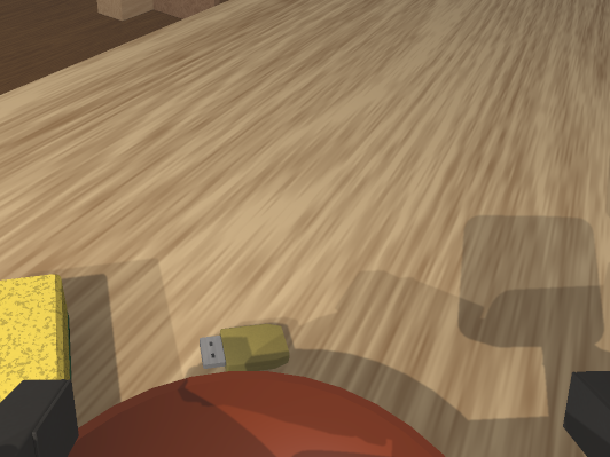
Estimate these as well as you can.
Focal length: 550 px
[INFO] the plug near (245, 348) camera range (centimetres): 22.7
[INFO] point (216, 76) range from camera (centimetres): 44.0
[INFO] greater camera distance (point (572, 454), point (231, 18)): point (231, 18)
[INFO] viewer distance to point (601, 119) (centimetres): 48.3
[INFO] point (5, 139) depth value (centimetres): 33.1
